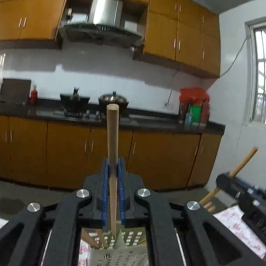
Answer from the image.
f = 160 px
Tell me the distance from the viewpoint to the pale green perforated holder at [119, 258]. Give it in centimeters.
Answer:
It's about 23.6 cm away.
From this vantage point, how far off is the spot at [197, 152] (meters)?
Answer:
Around 1.727 m.
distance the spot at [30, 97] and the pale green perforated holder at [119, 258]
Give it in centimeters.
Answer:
Looks like 188.9 cm.
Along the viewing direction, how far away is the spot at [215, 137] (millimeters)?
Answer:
That's 1769 mm.
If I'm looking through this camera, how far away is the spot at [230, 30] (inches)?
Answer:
59.4 in from the camera.
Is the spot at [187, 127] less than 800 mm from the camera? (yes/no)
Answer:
No.
